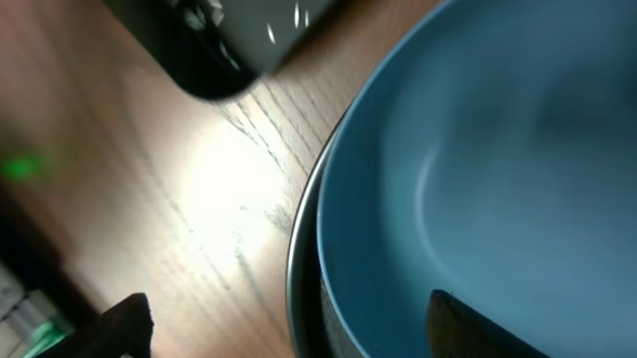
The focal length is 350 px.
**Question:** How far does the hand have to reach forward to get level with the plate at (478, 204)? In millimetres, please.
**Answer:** Along the gripper's pointing direction, the plate at (478, 204) lies ahead of the fingertips by 84 mm.

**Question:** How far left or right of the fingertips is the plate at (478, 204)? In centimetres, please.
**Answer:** The lateral move that lines the hand up with the plate at (478, 204) is 9.3 cm right.

